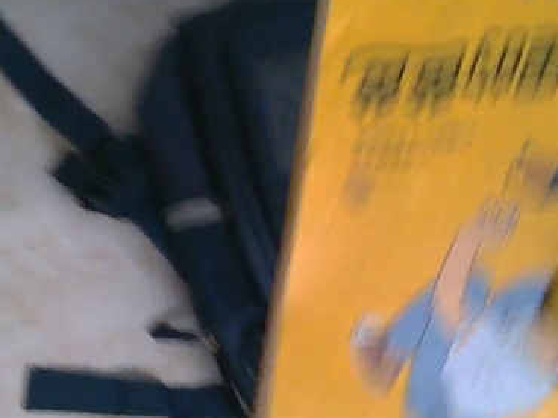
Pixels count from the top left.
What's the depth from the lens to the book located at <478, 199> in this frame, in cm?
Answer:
roughly 19 cm
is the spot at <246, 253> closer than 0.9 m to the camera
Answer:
yes
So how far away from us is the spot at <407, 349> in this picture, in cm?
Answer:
roughly 19 cm
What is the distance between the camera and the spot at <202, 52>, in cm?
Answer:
roughly 38 cm
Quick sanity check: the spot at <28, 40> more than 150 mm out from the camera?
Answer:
yes
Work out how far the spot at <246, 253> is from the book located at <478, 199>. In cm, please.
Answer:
roughly 21 cm
